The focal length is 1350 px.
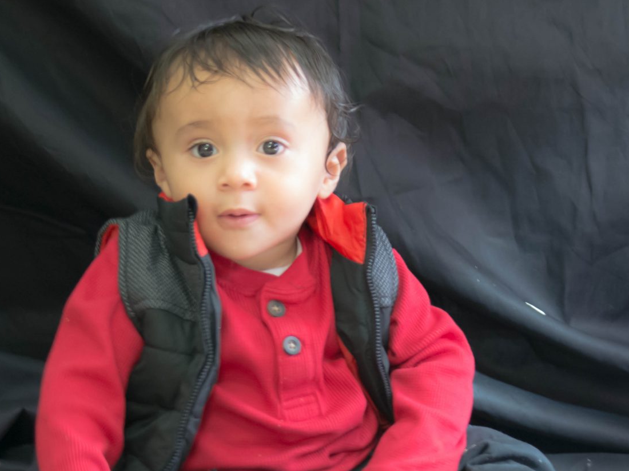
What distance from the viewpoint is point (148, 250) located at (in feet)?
4.94

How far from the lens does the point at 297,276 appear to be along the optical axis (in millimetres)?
1557

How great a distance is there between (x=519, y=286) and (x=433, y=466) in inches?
21.8

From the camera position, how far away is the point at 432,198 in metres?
1.95

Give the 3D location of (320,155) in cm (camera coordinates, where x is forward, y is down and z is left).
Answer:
(154, -9, -1)

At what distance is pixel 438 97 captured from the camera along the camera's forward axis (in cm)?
194

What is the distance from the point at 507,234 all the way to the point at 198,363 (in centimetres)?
67

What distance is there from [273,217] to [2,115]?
0.57 meters

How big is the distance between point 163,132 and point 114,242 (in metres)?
0.14

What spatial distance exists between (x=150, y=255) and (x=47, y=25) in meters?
0.56

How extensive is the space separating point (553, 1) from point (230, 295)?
72cm

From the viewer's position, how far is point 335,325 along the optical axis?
154cm

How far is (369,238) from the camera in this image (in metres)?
1.56

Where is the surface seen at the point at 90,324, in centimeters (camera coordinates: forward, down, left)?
(148, 10, 24)

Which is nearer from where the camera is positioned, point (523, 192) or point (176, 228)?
point (176, 228)

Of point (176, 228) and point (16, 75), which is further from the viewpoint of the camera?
point (16, 75)

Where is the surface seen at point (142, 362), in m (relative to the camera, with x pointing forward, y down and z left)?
(1.49, 0.14, 0.18)

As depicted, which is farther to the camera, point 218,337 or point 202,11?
point 202,11

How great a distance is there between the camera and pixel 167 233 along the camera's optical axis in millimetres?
1496

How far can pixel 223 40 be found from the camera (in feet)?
5.03

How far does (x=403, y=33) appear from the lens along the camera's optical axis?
1.92 metres
